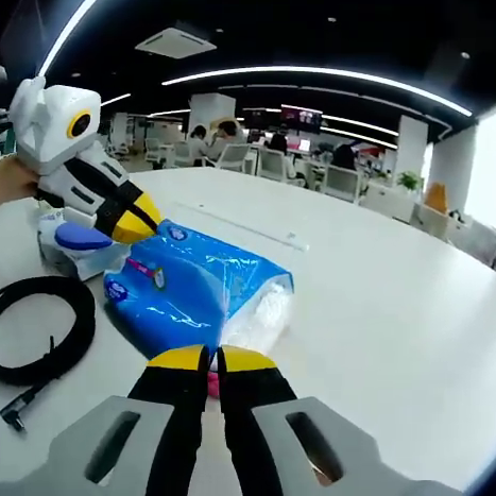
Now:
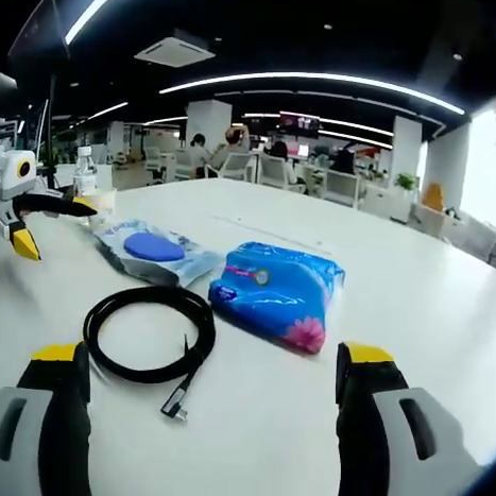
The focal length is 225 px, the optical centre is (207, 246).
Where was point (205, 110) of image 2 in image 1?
[208, 104]
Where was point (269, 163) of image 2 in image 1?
[267, 156]
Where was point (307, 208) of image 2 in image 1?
[291, 200]
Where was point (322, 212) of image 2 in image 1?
[308, 204]
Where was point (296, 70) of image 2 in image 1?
[299, 64]
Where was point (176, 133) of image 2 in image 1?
[180, 125]
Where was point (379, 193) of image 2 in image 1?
[381, 191]
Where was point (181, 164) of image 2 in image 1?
[179, 155]
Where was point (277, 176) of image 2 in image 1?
[276, 170]
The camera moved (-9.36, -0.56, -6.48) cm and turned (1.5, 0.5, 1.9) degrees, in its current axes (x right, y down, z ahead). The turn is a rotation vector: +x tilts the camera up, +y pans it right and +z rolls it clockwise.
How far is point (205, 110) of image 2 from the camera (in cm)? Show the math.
In image 1: (208, 104)
Lens distortion: too large to triangulate
Estimated depth ≈ 445.6 cm
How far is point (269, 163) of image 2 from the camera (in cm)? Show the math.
In image 1: (267, 156)
Lens distortion: too large to triangulate
Estimated depth ≈ 267.9 cm
